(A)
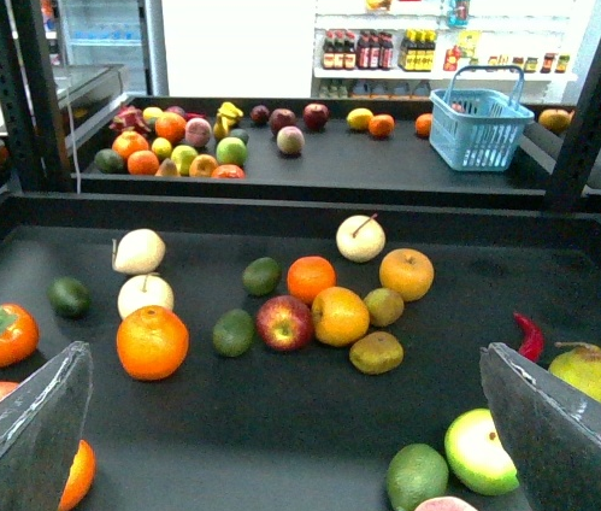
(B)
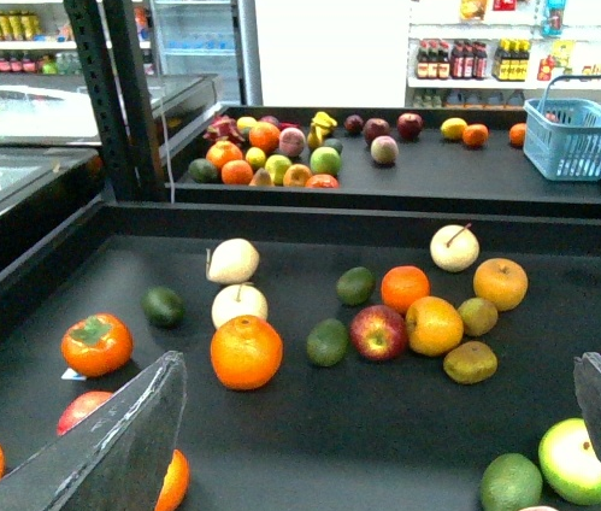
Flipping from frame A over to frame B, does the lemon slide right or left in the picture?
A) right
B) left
A
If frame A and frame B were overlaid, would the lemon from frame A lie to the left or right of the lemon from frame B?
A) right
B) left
B
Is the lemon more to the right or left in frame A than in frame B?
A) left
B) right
A
